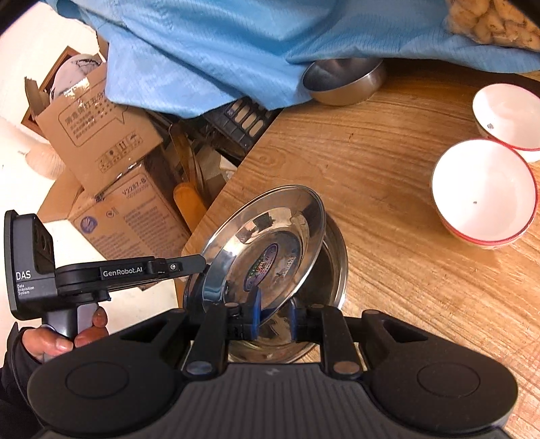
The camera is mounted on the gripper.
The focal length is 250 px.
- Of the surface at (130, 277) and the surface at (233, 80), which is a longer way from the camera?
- The surface at (233, 80).
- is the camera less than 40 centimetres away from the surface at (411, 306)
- Yes.
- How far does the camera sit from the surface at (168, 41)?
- 24.0 centimetres.
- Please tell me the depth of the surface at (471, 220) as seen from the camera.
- 14.7 centimetres.
